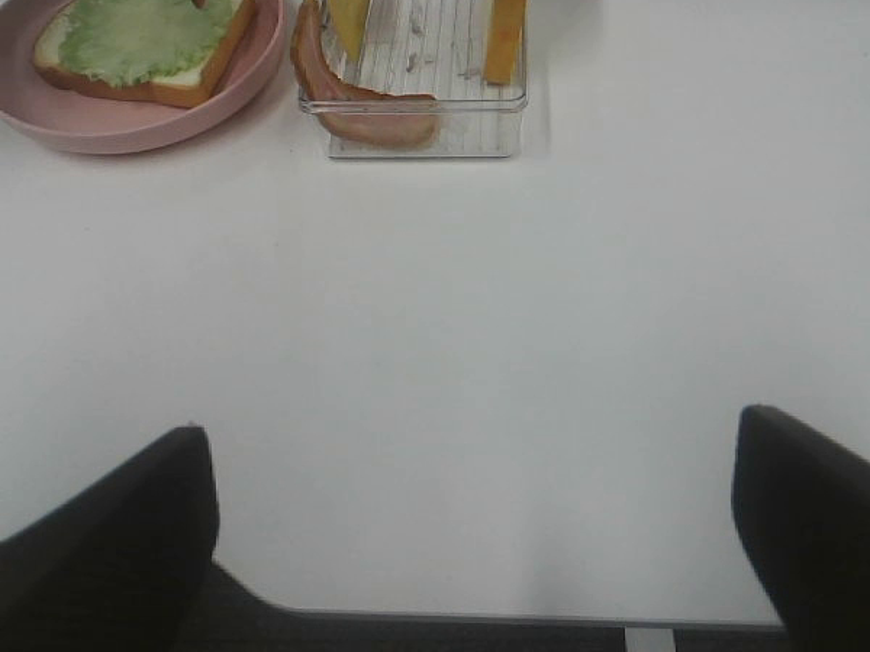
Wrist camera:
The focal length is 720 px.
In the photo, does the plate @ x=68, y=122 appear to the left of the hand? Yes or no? yes
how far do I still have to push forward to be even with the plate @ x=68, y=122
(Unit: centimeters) 37 centimeters more.
